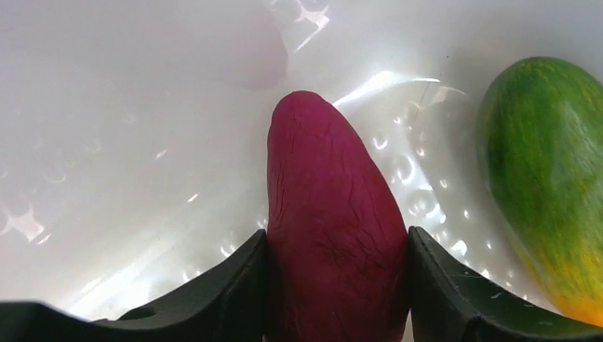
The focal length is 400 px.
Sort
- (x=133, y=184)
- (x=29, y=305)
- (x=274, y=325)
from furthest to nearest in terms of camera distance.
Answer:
(x=133, y=184) > (x=274, y=325) > (x=29, y=305)

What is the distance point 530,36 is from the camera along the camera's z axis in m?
0.17

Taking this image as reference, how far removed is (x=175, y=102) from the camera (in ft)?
0.55

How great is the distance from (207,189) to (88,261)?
54mm

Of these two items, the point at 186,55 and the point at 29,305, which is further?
the point at 186,55

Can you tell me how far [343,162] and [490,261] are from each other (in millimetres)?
99

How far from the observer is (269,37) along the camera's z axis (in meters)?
0.17

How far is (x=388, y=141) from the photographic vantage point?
0.564ft

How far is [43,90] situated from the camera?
0.17 meters

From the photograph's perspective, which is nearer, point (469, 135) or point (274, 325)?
point (274, 325)

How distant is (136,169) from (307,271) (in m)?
0.09

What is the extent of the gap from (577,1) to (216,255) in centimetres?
19.6

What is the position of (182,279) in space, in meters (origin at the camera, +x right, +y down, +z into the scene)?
(-0.049, 0.045, 0.170)

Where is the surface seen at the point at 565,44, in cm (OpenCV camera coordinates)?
(12.1, -5.8, 17.4)

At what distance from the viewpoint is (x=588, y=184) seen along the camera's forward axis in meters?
0.12

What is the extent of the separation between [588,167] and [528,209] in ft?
0.08

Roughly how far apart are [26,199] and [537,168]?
188 mm

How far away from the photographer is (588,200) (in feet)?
0.39

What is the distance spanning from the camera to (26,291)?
0.543 ft

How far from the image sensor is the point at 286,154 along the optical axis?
5.21 inches

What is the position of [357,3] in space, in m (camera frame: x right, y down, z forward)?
(0.024, -0.070, 0.168)

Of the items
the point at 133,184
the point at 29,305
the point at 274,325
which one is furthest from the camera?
the point at 133,184

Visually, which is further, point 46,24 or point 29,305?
point 46,24
